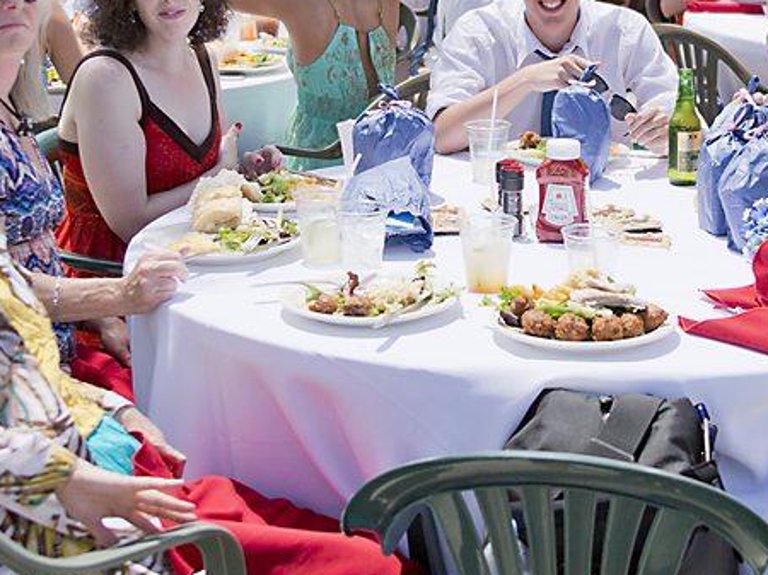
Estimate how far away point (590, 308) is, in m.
2.396
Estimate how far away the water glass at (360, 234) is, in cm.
278.7
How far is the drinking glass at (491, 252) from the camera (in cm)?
267.2
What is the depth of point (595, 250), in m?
2.658
